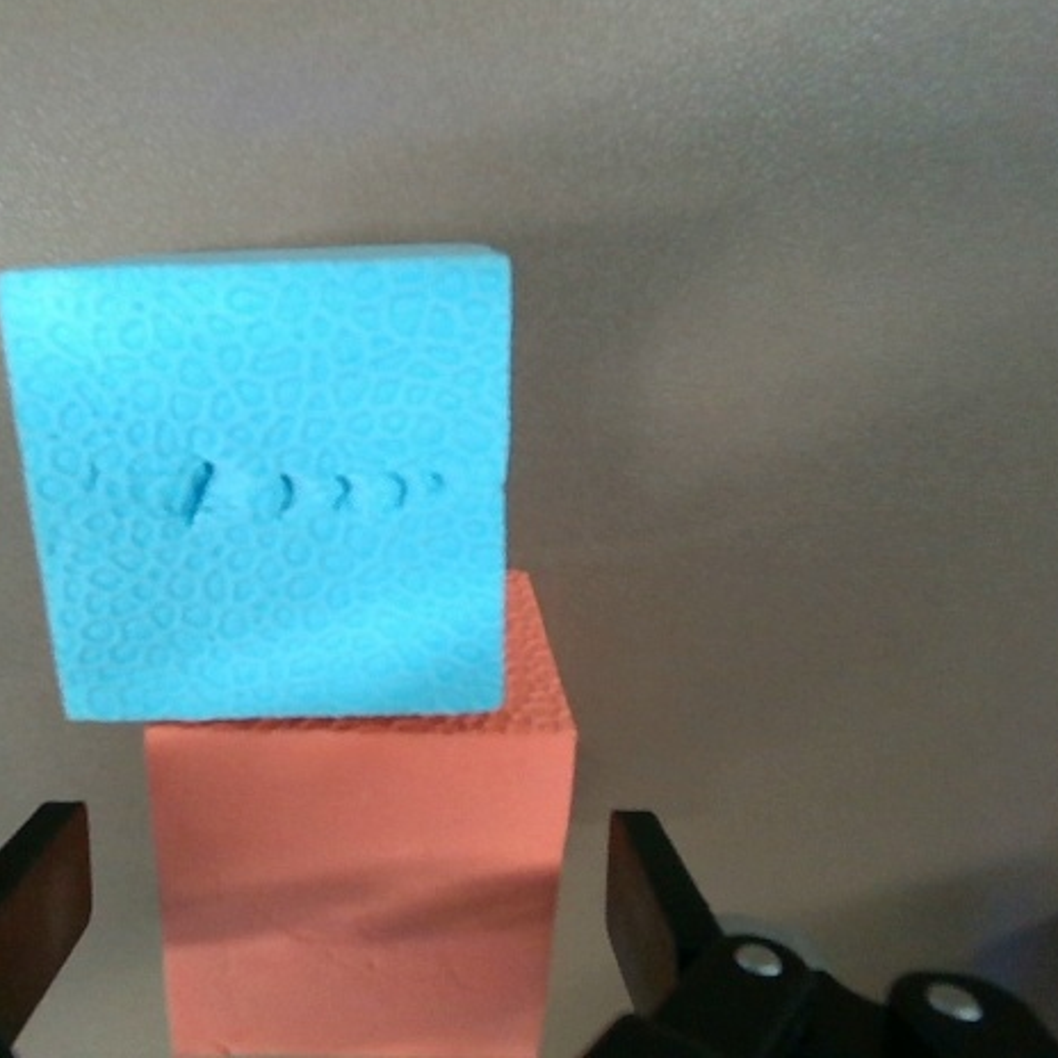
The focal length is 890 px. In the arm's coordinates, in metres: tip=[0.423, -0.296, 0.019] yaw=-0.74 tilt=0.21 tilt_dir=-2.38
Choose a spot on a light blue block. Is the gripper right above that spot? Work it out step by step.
Light blue block: pixel (265, 436)
Spot straight below the gripper: (350, 854)
Gap right in the picture: about -0.004 m
Gap up in the picture: about 0.086 m
Picture right, in the arm's axes = (cos(yaw), sin(yaw)) = (cos(-0.74), sin(-0.74)) = (0.738, -0.674)
Picture up, in the arm's axes = (-sin(yaw), cos(yaw)) = (0.674, 0.738)
Move = gap right * picture right + gap up * picture up = -0.004 * (0.738, -0.674) + 0.086 * (0.674, 0.738) = (0.055, 0.066) m
Goal = tip + move = (0.423, -0.296) + (0.055, 0.066) = (0.478, -0.230) m
Length of the move = sqrt(0.055^2 + 0.066^2) = 0.086 m
Lined up (within 0.02 m)? 0.086 >= 0.02, so no
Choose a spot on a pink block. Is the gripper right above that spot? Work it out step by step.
Pink block: pixel (361, 869)
Spot straight below the gripper: (350, 854)
Gap right in the picture: about 0.004 m
Gap up in the picture: about 0.020 m
Picture right, in the arm's axes = (cos(yaw), sin(yaw)) = (cos(-0.74), sin(-0.74)) = (0.738, -0.674)
Picture up, in the arm's axes = (-sin(yaw), cos(yaw)) = (0.674, 0.738)
Move = gap right * picture right + gap up * picture up = 0.004 * (0.738, -0.674) + 0.020 * (0.674, 0.738) = (0.016, 0.012) m
Goal = tip + move = (0.423, -0.296) + (0.016, 0.012) = (0.439, -0.284) m
Length of the move = sqrt(0.016^2 + 0.012^2) = 0.02000 m
Lined up (within 0.02 m)? 0.02000 >= 0.02, so no
